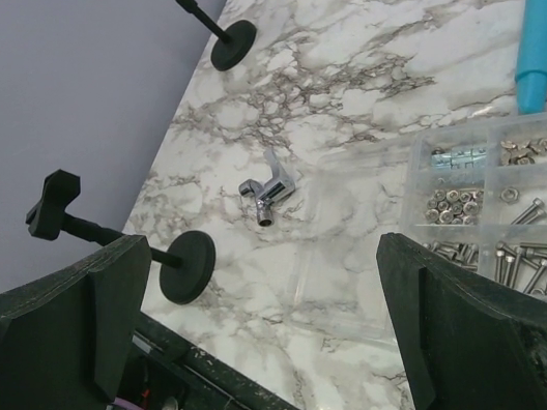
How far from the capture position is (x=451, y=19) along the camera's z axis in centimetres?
46.9

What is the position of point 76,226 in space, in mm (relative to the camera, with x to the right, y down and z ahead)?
(-234, 25, 484)

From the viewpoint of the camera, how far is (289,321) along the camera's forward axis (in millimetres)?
457

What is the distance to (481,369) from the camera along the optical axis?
0.076 m

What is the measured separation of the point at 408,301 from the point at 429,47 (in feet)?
1.449

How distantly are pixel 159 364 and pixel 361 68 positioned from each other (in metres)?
0.486

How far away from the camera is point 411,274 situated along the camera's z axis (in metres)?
0.115

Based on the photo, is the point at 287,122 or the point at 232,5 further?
the point at 232,5

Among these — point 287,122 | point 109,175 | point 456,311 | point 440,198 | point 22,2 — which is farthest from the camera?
point 109,175

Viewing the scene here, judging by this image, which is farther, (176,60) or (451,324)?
(176,60)

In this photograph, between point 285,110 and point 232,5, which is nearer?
point 285,110

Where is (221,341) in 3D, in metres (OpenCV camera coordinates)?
(-0.065, 0.169, 0.512)

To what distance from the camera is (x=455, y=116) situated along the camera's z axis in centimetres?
41.9

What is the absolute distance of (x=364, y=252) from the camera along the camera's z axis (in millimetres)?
427

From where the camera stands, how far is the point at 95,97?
2.520ft

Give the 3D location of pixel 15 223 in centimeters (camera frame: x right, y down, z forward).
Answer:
(-44.3, 3.1, 69.8)

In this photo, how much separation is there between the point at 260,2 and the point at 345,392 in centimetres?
71.1

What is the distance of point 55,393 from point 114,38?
0.825 metres

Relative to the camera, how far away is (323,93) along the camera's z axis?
0.565 meters

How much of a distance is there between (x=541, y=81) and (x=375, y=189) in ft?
0.603

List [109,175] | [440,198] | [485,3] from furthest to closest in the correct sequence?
[109,175]
[485,3]
[440,198]

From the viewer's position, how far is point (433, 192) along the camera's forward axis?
1.312 ft
